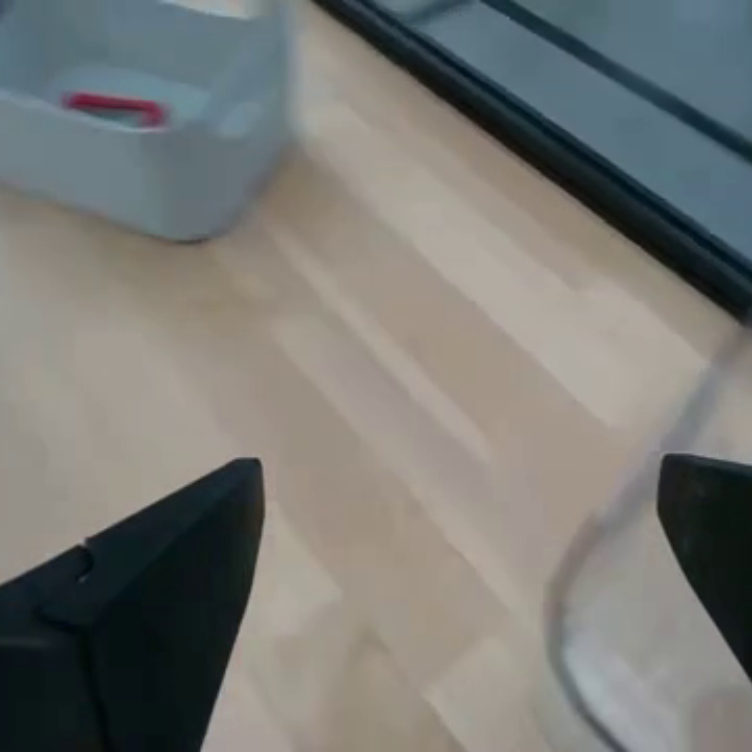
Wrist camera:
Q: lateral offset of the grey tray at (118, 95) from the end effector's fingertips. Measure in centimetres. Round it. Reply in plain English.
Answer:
Something like 20 cm to the left.
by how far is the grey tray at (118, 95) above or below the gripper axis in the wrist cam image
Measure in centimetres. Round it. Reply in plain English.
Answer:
7 cm up in the wrist view.
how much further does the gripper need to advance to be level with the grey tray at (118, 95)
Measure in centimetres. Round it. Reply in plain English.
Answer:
39 cm or so.
